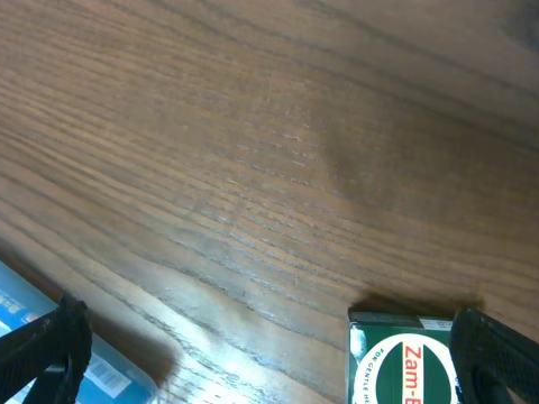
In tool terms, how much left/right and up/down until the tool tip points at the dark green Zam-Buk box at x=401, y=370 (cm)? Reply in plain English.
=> Lining the jaws up with the dark green Zam-Buk box at x=401, y=370 requires a translation of 6.5 centimetres to the right and 8.1 centimetres down.
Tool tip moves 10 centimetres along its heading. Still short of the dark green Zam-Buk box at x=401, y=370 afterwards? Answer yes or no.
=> No
